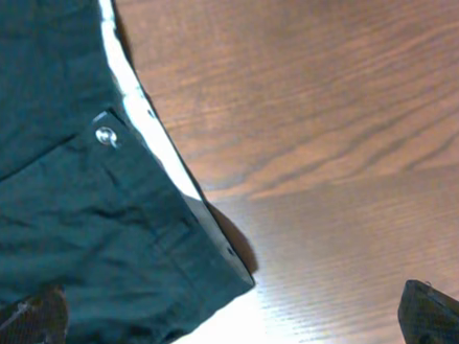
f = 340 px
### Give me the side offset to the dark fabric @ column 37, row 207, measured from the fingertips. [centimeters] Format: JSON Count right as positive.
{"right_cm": -18.9}

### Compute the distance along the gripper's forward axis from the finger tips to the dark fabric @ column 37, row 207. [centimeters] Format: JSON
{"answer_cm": 21.6}

